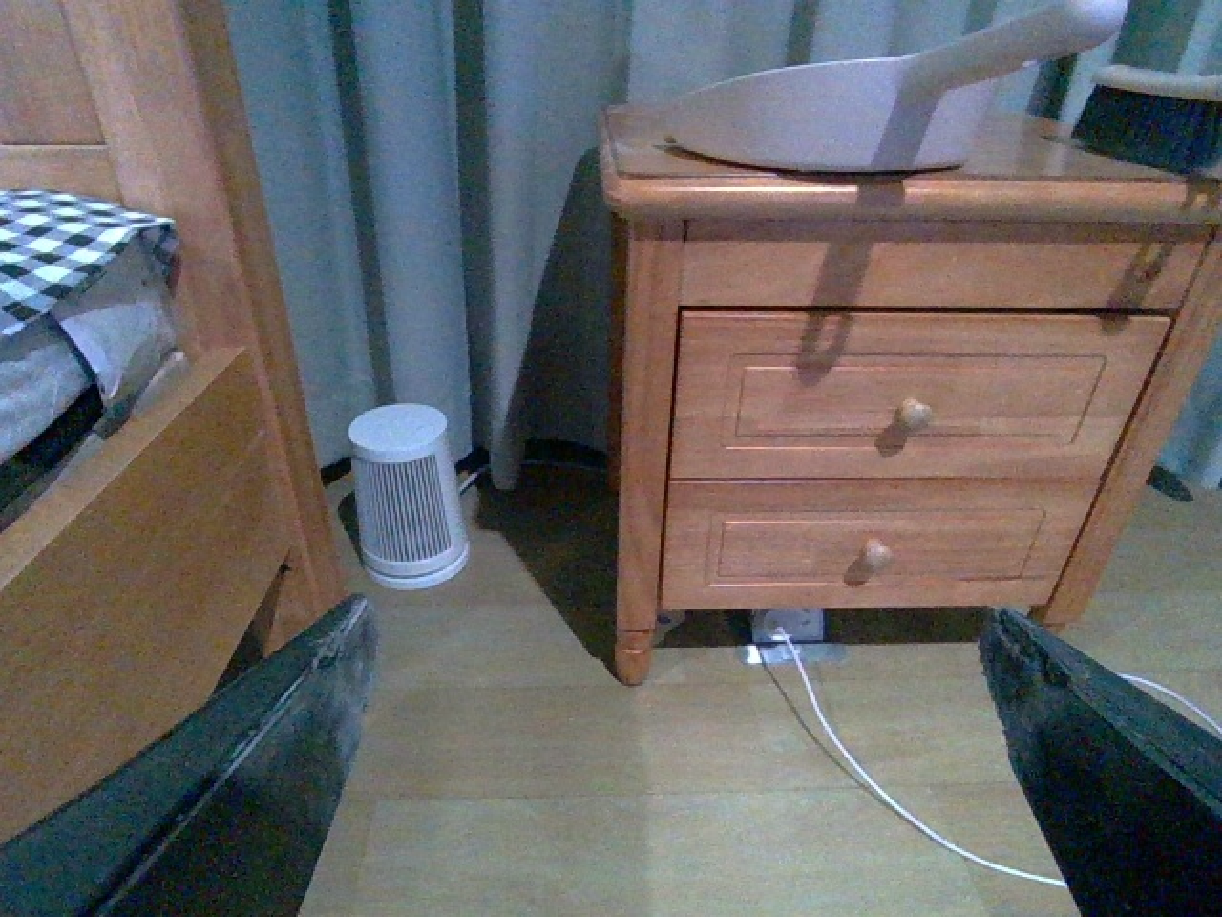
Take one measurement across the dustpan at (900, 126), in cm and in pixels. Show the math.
Actual size ≈ 7.2 cm
Opposite edges: (884, 57), (911, 171)
Size in the image = √((911 − 884)² + (171 − 57)²) = 117 px
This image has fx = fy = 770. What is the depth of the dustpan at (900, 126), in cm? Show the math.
Distance = focal length × actual size ÷ size in the image = 770 × 7.2 ÷ 117 = 47.4 cm
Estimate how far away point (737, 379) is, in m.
0.585
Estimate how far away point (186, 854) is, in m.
0.062
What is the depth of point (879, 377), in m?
0.588
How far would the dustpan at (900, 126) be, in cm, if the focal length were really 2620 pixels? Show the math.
Distance = focal length × actual size ÷ size in the image = 2620 × 7.2 ÷ 117 = 161.2 cm
